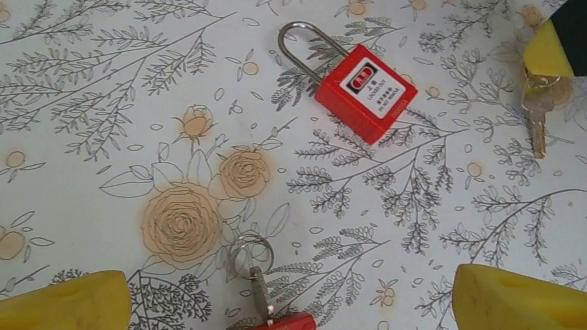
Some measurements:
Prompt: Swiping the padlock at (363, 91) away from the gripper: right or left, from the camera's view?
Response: right

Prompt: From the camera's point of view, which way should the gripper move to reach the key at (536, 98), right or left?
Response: right

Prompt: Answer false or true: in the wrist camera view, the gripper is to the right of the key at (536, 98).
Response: false

